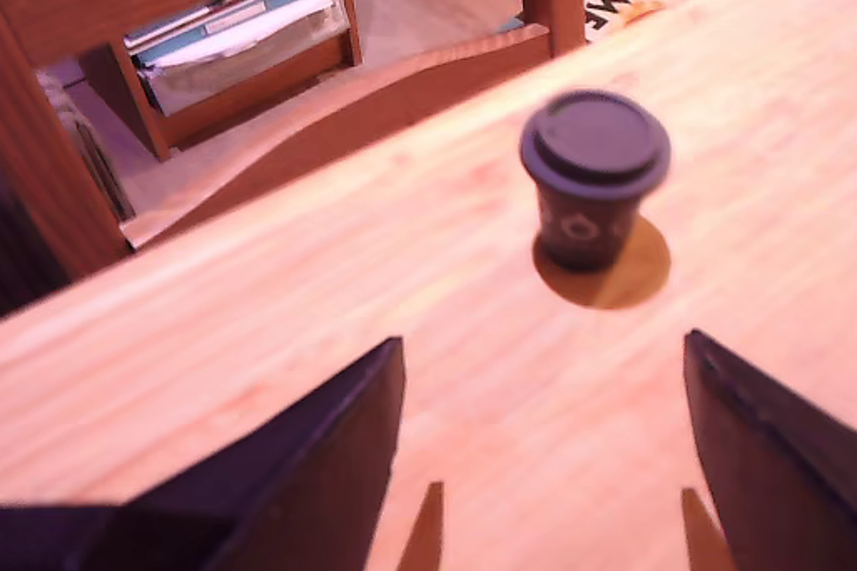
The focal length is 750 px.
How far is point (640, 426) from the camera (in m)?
0.172
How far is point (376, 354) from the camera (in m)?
0.119
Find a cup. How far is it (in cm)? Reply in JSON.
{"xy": [593, 149], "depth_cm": 17.4}
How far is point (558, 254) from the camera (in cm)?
19.9
